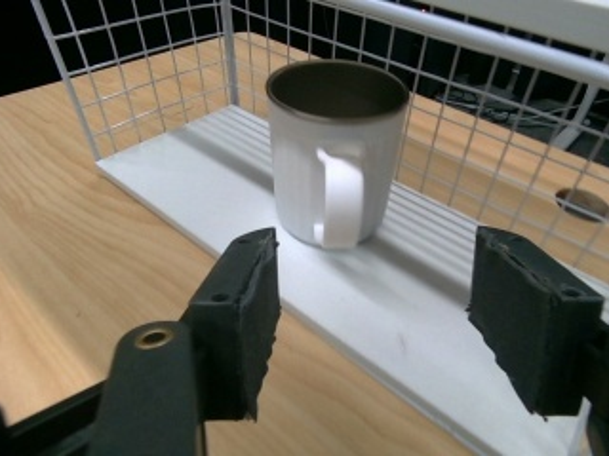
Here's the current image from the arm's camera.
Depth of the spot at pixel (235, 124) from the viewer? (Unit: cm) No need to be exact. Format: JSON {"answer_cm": 42}
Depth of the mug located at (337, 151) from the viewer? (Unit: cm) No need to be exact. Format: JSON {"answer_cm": 22}
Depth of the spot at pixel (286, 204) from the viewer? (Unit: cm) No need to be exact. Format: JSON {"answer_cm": 28}
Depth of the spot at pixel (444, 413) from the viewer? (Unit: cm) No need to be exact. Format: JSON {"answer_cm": 21}
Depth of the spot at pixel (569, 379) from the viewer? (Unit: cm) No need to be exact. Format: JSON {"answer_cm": 7}
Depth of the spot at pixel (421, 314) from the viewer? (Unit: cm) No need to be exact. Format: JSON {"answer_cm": 25}
